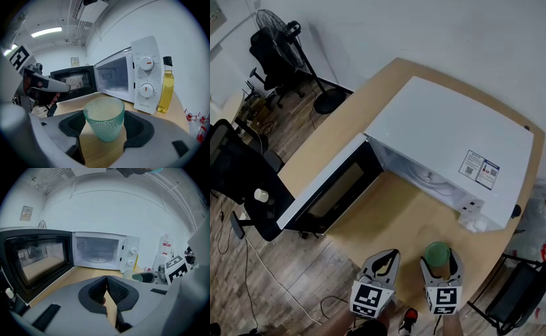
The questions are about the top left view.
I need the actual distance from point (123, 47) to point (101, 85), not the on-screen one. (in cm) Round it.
About 90 cm.
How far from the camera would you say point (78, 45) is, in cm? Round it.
About 230 cm.
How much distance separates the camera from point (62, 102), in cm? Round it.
About 32 cm.
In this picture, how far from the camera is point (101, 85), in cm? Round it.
About 44 cm.
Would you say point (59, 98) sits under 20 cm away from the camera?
No.
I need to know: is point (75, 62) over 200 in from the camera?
No.
